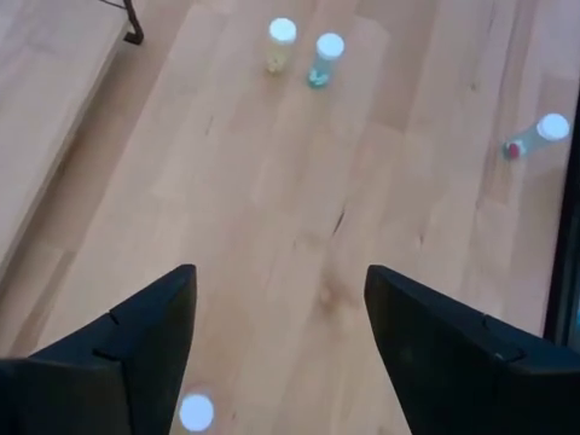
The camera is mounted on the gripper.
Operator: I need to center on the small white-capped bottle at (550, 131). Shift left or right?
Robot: Right, no doubt.
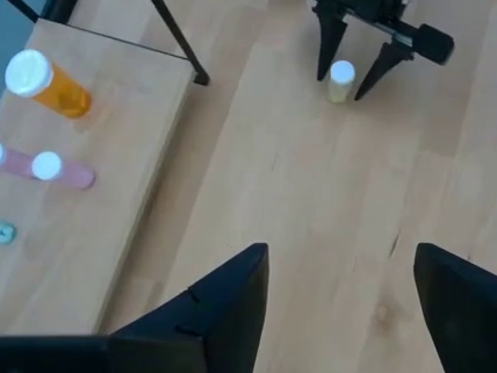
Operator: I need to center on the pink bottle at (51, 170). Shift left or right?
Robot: Left, no doubt.
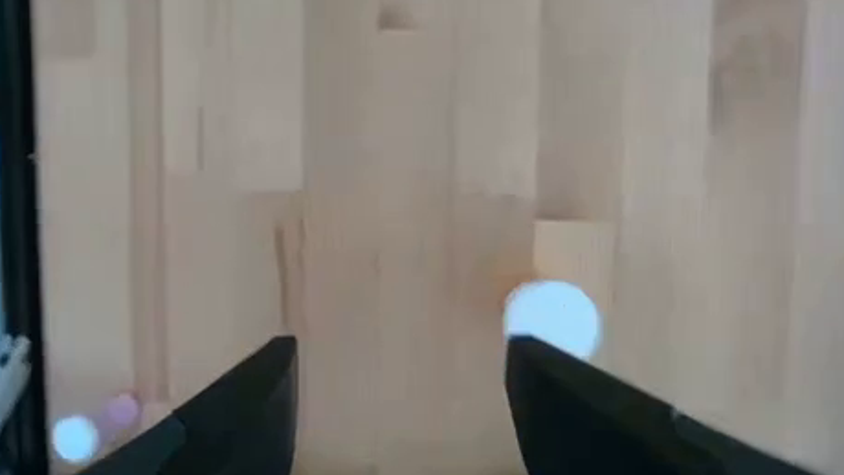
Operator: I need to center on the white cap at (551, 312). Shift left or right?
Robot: Right, no doubt.
